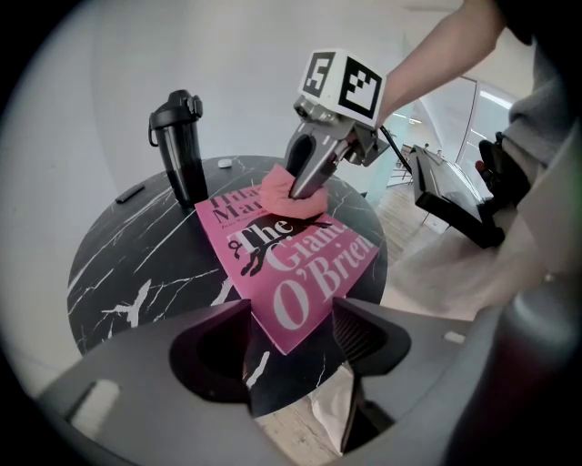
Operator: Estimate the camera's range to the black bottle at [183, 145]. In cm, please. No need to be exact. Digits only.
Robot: 17
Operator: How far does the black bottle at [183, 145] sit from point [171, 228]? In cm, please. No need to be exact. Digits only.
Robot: 15
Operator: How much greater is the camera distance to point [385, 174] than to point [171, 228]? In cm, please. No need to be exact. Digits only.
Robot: 122
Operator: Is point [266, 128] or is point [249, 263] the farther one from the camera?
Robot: point [266, 128]
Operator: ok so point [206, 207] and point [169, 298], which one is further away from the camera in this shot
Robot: point [206, 207]
